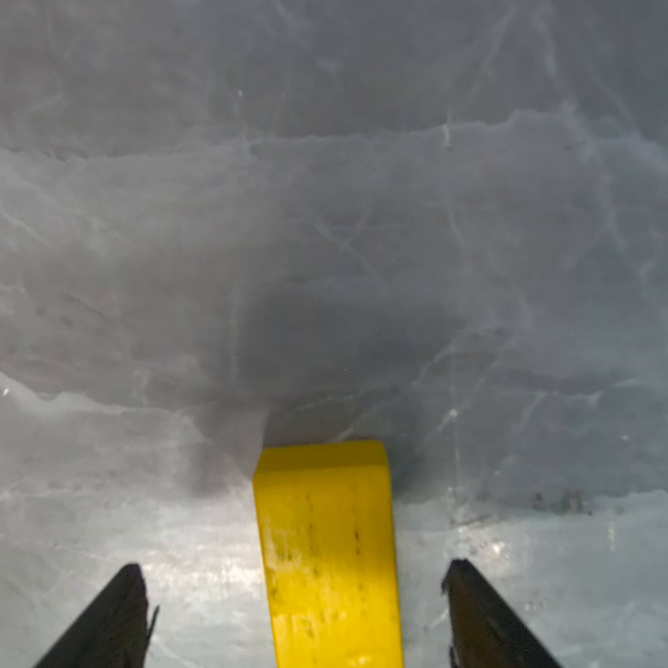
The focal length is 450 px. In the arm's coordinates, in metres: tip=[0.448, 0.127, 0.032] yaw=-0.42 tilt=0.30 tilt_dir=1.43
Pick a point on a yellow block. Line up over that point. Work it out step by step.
Yellow block: pixel (323, 501)
Going straight down, the gripper lands at: (303, 577)
Error right in the image ≈ 0.003 m
Error up in the image ≈ 0.017 m
Image right, in the arm's axes = (cos(yaw), sin(yaw)) = (cos(-0.42), sin(-0.42)) = (0.913, -0.408)
Image up, in the arm's axes = (-sin(yaw), cos(yaw)) = (0.408, 0.913)
Move = error right * image right + error up * image up = 0.003 * (0.913, -0.408) + 0.017 * (0.408, 0.913) = (0.010, 0.014) m
Target = tip + move = (0.448, 0.127) + (0.010, 0.014) = (0.458, 0.141) m
Distance to move = sqrt(0.010^2 + 0.014^2) = 0.017 m
Lined up before moving (within 0.02 m)? 0.017 < 0.02, so yes
